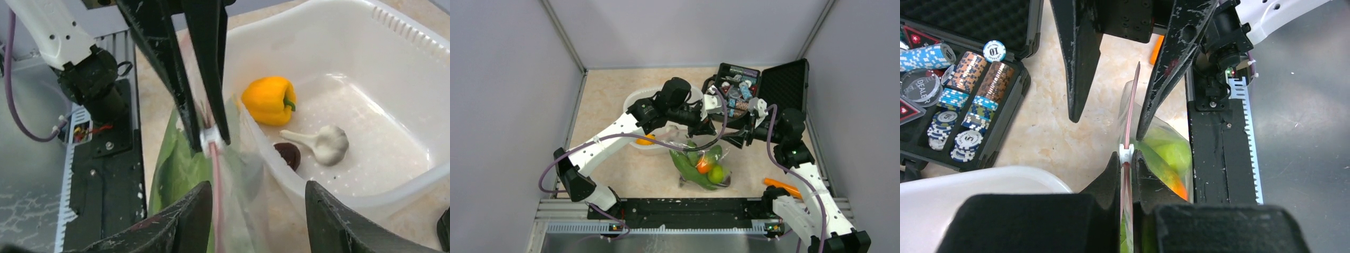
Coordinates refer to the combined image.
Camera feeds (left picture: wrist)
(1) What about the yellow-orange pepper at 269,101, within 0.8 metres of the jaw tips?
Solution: yes
